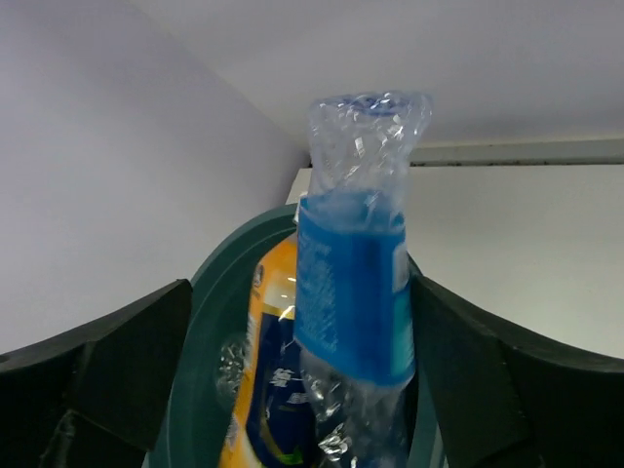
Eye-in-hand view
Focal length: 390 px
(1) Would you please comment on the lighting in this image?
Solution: The lighting is rather dim, and the image looks a little soft.
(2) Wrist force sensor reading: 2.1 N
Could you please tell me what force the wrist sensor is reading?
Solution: 2.1 N
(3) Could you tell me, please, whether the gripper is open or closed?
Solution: The gripper is open, with its fingers spread apart.
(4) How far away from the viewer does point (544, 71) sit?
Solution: ~35.1 cm
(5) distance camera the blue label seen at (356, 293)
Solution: ~13.7 cm
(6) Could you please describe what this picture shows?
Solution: A clear, crumpled plastic bottle with a blue band is between two dark gripper fingers above a dark green round container that holds a yellow and blue wrapper, with pale surfaces around it.
